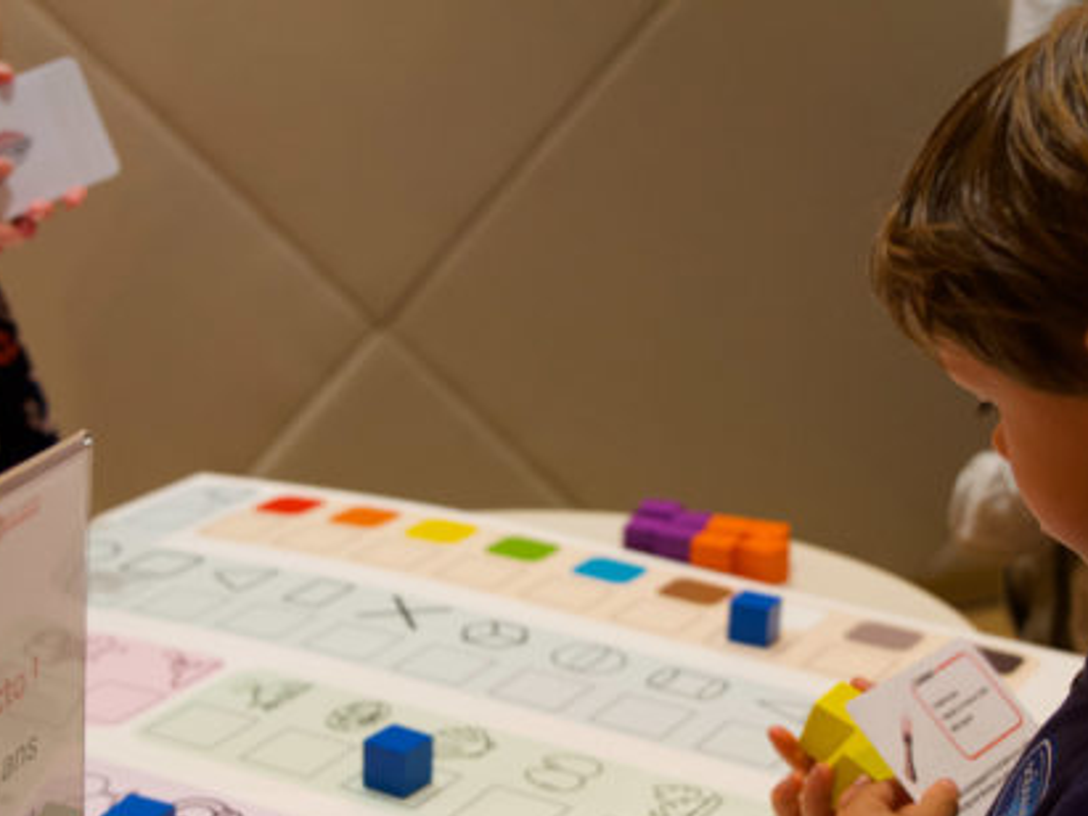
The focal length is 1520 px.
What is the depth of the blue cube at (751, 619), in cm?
123.7
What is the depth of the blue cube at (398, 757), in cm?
99.9
